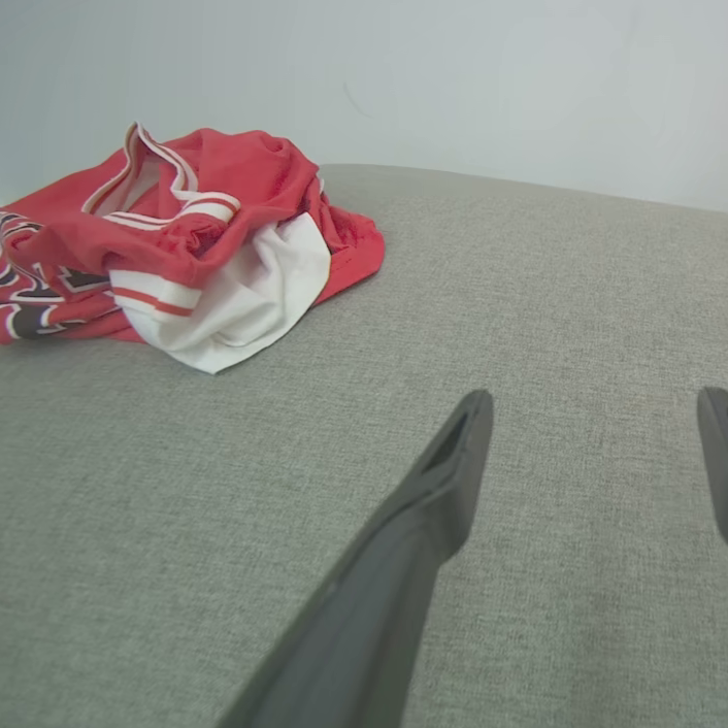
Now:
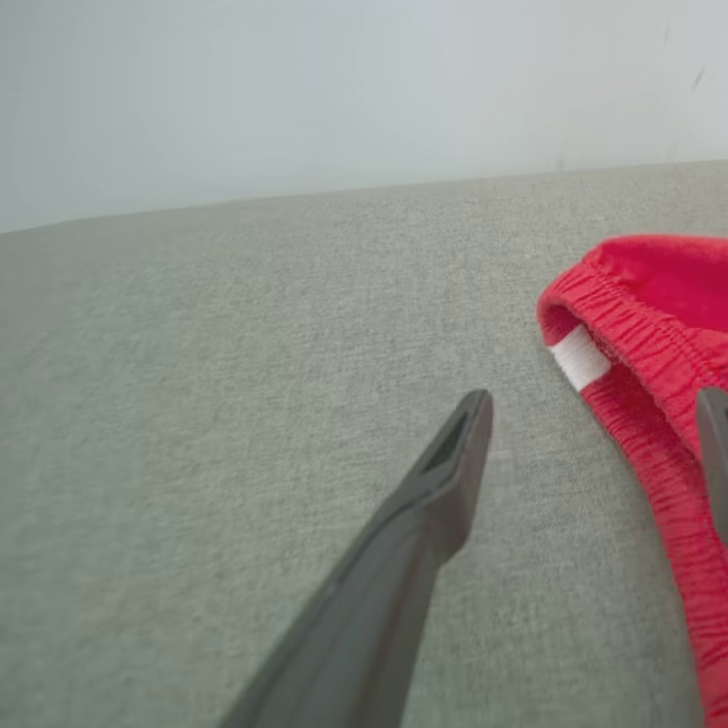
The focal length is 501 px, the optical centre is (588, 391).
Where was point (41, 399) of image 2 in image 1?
[484, 220]
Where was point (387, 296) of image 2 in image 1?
[641, 224]
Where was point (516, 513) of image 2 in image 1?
[703, 290]
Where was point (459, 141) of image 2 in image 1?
[657, 194]
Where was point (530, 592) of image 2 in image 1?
[708, 309]
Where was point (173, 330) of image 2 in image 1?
[539, 214]
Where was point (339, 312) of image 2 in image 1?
[618, 224]
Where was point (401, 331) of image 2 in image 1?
[649, 235]
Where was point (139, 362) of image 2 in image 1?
[527, 219]
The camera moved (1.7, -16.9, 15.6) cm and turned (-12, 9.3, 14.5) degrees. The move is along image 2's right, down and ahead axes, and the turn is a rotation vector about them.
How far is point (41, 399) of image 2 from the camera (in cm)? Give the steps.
Match in image 1: (484, 220)
Lens distortion: too large to triangulate
Depth by eye ≈ 16.0 cm
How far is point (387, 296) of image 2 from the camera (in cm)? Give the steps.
Match in image 1: (641, 224)
Lens distortion: small
Corrected for the turn = (641, 224) rotated by (12, -9.3, -14.5) degrees = (499, 98)
Shift in y = 98 - 296 = -198 px
Pixels from centre = 98 - 391 = -293 px
Depth = (focal length * move down - pixels from centre * move ahead) / shift = (501 * (-16.9) - (-293) * 15.6) / (-198) = (-8466.9 - (-4570.8)) / (-198) = -3896.1 / (-198) = 19.7 cm
